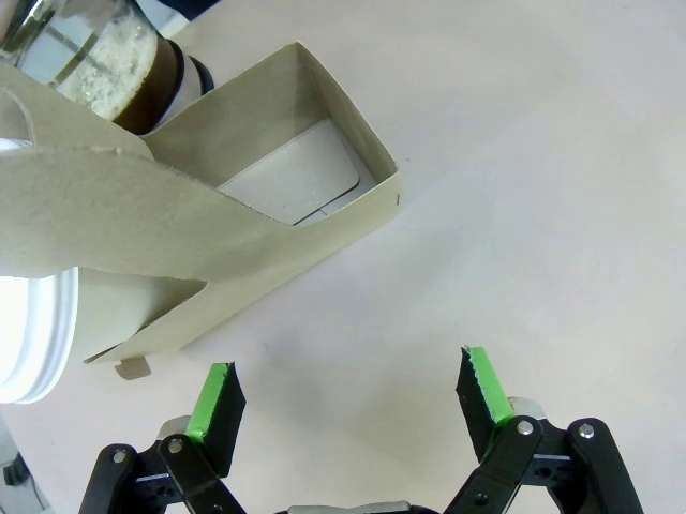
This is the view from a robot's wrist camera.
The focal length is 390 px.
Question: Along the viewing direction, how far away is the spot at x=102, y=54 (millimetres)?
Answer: 166

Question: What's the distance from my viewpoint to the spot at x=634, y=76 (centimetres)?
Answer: 22.1

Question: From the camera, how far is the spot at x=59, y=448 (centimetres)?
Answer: 26.4

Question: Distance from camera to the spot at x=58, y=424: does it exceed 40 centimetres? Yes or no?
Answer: no

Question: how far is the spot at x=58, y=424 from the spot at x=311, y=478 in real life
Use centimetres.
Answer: 24.1

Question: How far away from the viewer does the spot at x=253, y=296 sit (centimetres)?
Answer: 23.1

